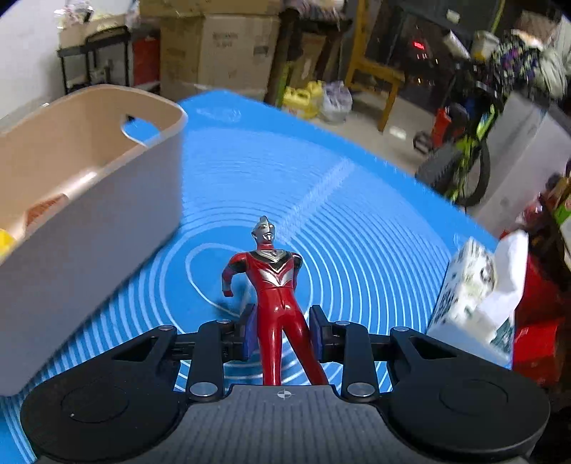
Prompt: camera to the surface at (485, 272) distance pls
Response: 22.9 cm.

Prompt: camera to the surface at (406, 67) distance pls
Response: 215.1 cm.

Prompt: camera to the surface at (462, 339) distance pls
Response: 20.1 cm.

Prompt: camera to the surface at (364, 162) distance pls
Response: 41.5 cm.

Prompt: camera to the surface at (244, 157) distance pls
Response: 35.9 cm.

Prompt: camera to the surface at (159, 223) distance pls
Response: 21.4 cm.

